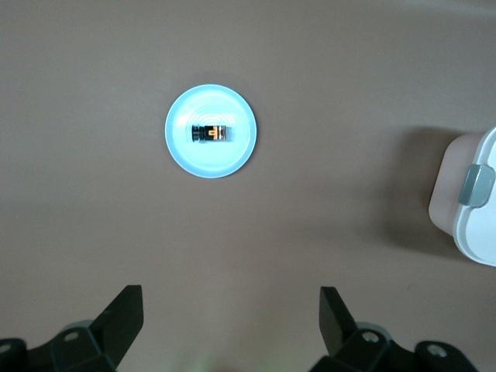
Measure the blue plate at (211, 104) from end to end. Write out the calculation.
Physical span ≈ 18.4 cm
Endpoints: (210, 84), (210, 177)
Apparent span = 177 - 84 = 93 px
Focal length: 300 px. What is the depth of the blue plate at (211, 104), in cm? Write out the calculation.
Depth = focal length × physical span / apparent span = 300 × 18.4 / 93 = 59.4 cm
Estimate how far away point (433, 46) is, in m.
0.568
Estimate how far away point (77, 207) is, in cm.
65.5
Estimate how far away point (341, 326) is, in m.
0.116
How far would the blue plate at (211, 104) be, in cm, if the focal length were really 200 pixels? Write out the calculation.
Depth = focal length × physical span / apparent span = 200 × 18.4 / 93 = 39.6 cm
